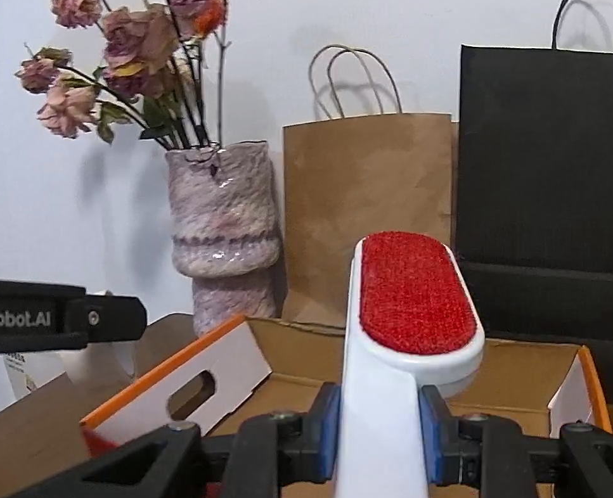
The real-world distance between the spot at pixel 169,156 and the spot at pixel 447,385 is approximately 451 millimeters.
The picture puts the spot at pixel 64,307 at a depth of 116 millimeters.
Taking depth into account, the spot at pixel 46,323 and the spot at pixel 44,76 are 595 millimeters apart.
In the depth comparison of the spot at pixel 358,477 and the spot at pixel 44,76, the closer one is the spot at pixel 358,477.
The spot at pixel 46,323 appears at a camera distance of 110 millimeters.
